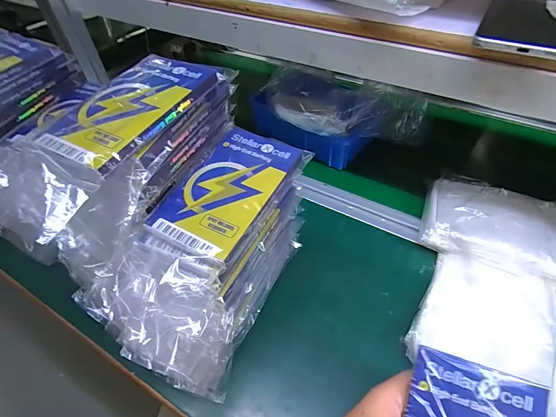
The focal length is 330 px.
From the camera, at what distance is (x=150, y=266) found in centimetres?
25.8

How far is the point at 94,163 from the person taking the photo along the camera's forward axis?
0.721ft

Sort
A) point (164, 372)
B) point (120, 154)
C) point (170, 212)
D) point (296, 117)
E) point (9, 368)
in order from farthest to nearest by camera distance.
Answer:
point (9, 368), point (296, 117), point (164, 372), point (170, 212), point (120, 154)

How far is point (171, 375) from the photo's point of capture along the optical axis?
313mm

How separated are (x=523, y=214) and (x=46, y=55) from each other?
1.979 ft

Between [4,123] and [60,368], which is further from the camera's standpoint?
[60,368]

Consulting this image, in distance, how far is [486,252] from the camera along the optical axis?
1.232 feet

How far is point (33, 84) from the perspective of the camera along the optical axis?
40.1 centimetres

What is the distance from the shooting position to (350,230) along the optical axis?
0.439 meters

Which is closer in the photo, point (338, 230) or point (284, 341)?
point (284, 341)

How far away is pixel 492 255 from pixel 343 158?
23.0 centimetres

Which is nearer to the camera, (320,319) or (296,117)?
(320,319)

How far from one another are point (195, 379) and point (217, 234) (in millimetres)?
159

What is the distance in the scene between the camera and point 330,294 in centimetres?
37.0

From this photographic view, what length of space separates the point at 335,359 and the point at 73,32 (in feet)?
2.013

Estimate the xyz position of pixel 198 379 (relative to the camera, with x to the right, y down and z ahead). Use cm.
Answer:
(-7.6, 16.3, 31.5)

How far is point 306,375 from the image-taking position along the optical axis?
1.036ft

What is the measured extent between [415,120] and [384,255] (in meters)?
0.177

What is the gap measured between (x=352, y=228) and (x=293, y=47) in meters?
0.235

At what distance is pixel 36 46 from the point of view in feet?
1.281

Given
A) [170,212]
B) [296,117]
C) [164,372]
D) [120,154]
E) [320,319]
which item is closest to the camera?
[120,154]

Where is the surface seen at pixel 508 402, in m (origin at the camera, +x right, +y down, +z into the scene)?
(0.148, 0.125, 0.213)

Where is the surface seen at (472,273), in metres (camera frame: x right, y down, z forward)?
(0.218, 0.073, 0.373)
